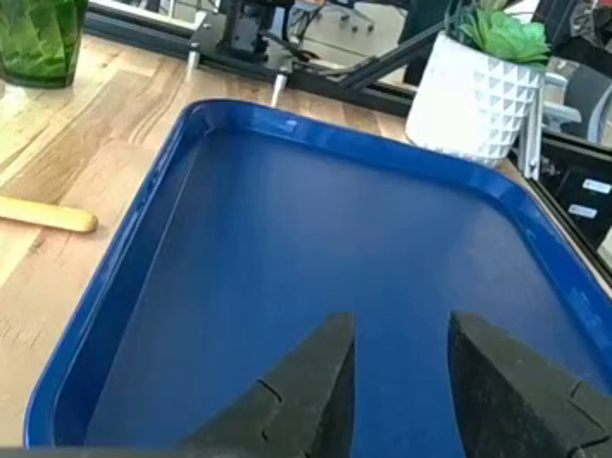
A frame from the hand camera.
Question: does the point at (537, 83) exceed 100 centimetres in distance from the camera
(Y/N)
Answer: N.

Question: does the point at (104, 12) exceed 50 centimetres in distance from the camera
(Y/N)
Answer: Y.

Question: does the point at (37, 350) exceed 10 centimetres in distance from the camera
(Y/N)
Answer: Y.

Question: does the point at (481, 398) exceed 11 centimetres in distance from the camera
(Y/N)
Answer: N.

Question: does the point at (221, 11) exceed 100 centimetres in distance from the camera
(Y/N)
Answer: N.

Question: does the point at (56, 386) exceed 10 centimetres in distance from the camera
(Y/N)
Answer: Y.

